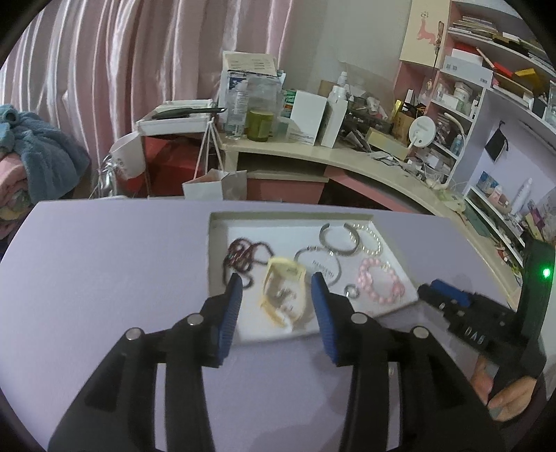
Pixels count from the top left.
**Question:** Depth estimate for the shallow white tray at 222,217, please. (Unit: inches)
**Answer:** 12.3 in.

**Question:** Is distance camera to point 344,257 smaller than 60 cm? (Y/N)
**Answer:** Y.

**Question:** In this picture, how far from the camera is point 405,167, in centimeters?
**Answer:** 80.8 cm.

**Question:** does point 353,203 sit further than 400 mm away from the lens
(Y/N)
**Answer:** Y.

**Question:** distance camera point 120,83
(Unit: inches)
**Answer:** 20.9 in.

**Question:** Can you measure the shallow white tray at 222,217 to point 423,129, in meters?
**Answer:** 1.004 m.

